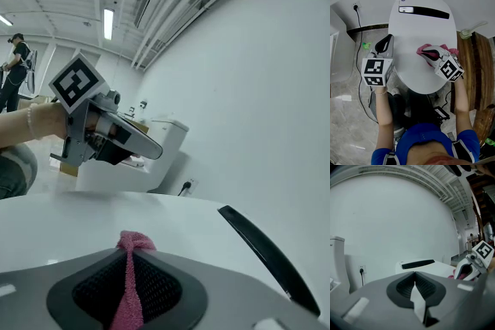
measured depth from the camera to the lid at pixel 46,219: 9.6 cm
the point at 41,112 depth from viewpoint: 13.5 cm
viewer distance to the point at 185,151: 91.0 cm
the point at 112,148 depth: 22.1 cm
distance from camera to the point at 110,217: 15.0 cm
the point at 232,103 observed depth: 69.1 cm
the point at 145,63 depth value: 349.8 cm
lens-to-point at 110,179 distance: 69.1 cm
